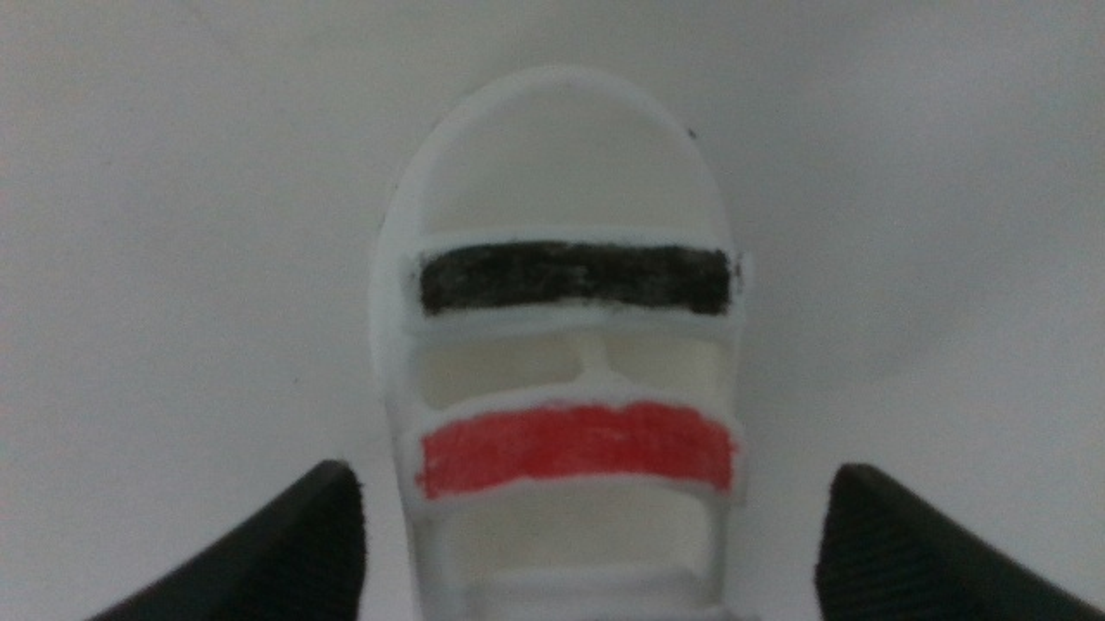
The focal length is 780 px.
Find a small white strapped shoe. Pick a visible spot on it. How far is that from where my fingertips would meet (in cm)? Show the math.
Where the fingertips would meet: at (596, 516), depth ≈ 11.9 cm
Small white strapped shoe: at (561, 345), depth ≈ 10.5 cm
Forward = object depth - fingertip depth = 10.5 - 11.9 = -1.4 cm
Right of the fingertips ≈ -0.5 cm
Down from the fingertips ≈ -2.7 cm
Distance = sqrt(forward^2 + right^2 + down^2) = sqrt((-1.4)^2 + (-0.5)^2 + (-2.7)^2) = 3.1 cm
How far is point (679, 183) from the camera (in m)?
0.118
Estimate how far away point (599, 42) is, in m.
0.135
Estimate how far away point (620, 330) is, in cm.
10.6
